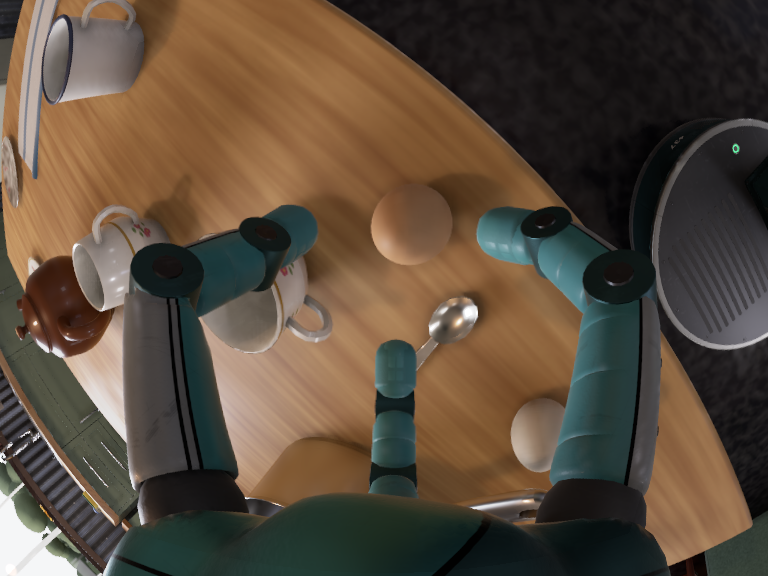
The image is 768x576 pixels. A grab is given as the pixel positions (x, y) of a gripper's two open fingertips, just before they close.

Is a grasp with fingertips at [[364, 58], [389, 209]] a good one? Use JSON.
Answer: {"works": false, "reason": "finger_hits_object"}

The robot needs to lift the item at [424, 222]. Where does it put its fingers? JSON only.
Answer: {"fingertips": [[379, 174], [455, 265]]}

